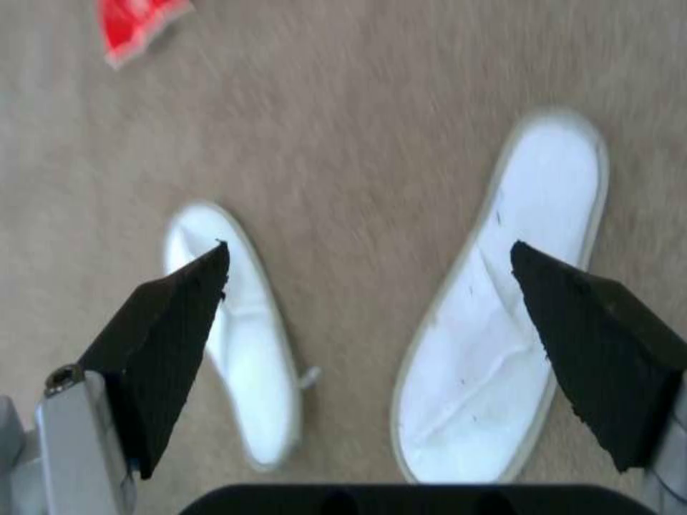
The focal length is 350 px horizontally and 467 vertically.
Work out how far the spot at pixel (188,483) is from the camera's viewpoint. (Unit: m) Digits only.
0.351
how far is the spot at pixel (253,249) from the spot at pixel (461,106) in real life
(Unit: m) Digits only.
0.227
What depth does the camera see the spot at pixel (568,224) at? (Unit: m) Digits only.
0.245
Please tell me the depth of the spot at pixel (626,212) as seen from the camera. (Unit: m) Digits only.
0.247
Farther one, the spot at pixel (253,249) or the spot at pixel (461,106)?
spot at pixel (253,249)
What is the depth value of the spot at pixel (655,83)? (Unit: m) Digits only.
0.252
Looking at this photo, what's the depth of the spot at pixel (530,167)? (Unit: m) Digits only.
0.250
